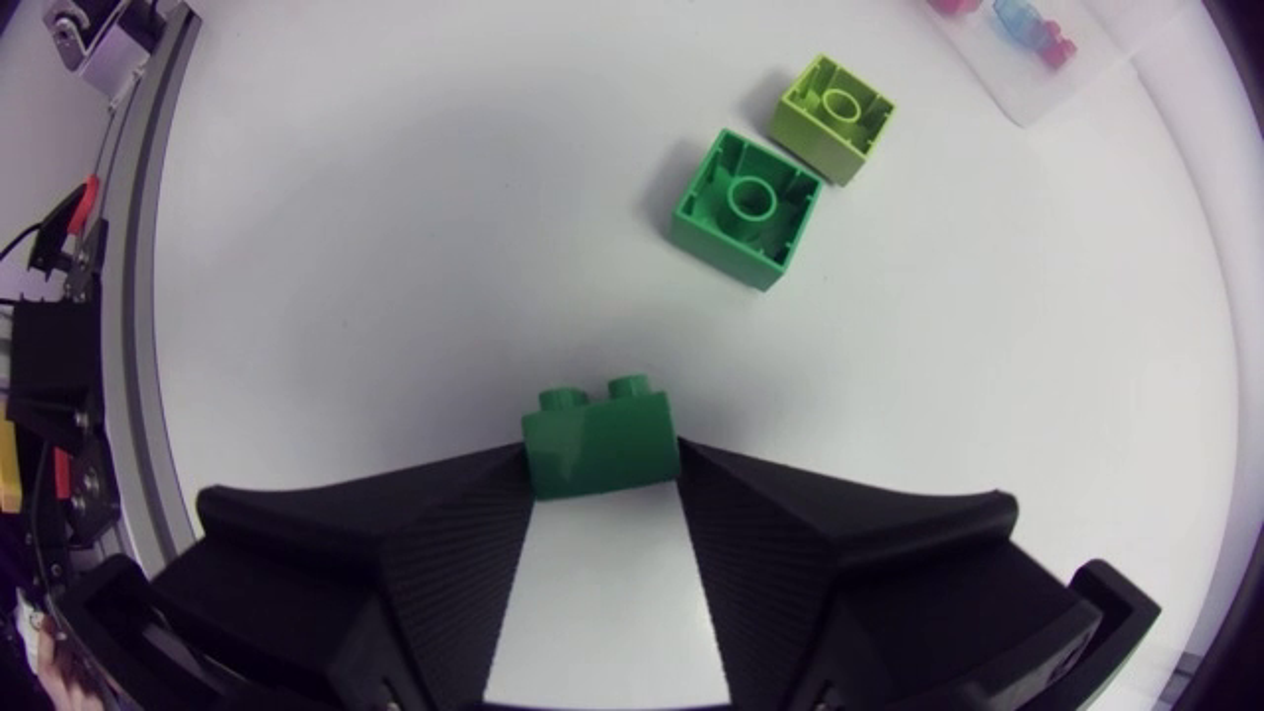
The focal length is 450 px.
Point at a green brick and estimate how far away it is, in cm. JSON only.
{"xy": [599, 439], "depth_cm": 11.8}
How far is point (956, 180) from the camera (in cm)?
13.0
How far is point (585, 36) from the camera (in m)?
0.148
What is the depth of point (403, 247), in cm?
13.5
